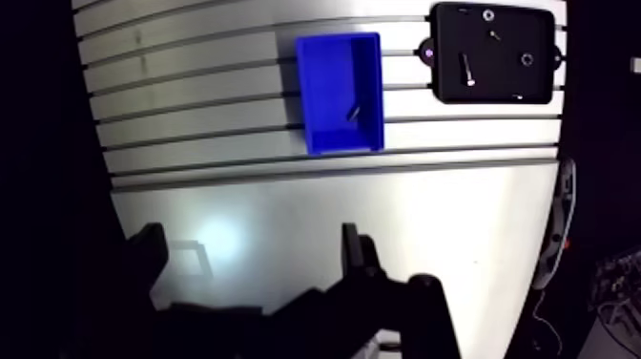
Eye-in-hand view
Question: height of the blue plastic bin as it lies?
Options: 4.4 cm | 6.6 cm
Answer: 6.6 cm

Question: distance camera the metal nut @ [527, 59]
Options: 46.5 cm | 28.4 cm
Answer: 46.5 cm

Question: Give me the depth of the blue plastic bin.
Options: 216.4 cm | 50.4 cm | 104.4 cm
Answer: 50.4 cm

